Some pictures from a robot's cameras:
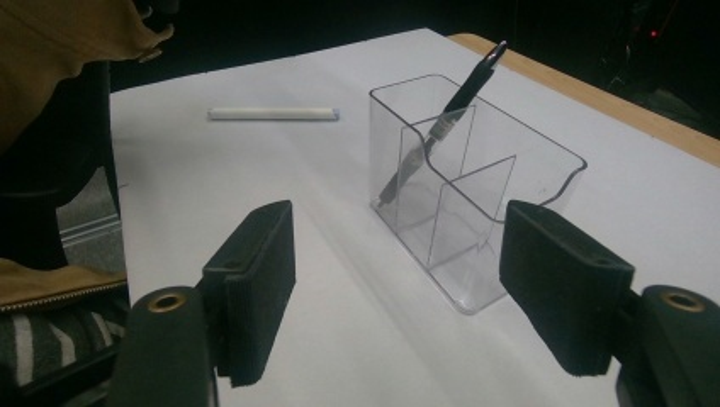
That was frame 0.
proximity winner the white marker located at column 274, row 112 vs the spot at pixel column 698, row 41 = The white marker located at column 274, row 112
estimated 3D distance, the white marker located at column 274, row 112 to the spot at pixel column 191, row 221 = 167 millimeters
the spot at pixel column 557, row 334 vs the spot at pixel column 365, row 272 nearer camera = The spot at pixel column 557, row 334
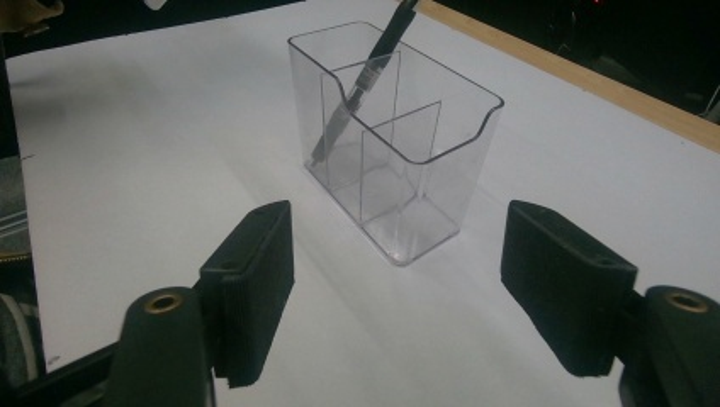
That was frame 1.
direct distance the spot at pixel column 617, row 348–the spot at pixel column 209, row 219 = 244 millimeters
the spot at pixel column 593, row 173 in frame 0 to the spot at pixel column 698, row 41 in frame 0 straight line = 1963 millimeters
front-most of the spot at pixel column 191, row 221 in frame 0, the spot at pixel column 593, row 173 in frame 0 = The spot at pixel column 191, row 221 in frame 0
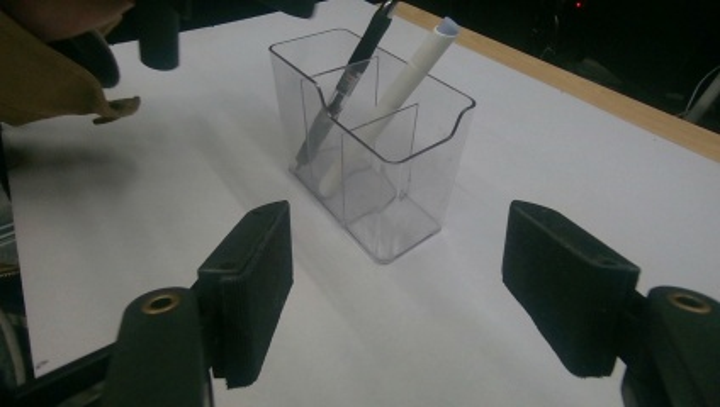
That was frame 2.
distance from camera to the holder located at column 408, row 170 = 189 millimeters
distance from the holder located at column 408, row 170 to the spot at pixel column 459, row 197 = 115 millimeters
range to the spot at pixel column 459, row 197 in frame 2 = 290 millimeters
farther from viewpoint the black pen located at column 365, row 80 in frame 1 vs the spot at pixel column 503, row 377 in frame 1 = The black pen located at column 365, row 80 in frame 1
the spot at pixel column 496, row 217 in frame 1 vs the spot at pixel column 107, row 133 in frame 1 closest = The spot at pixel column 496, row 217 in frame 1
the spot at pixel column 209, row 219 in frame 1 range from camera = 257 millimeters
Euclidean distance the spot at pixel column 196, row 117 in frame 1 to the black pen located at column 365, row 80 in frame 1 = 191 millimeters
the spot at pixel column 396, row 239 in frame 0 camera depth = 283 millimeters
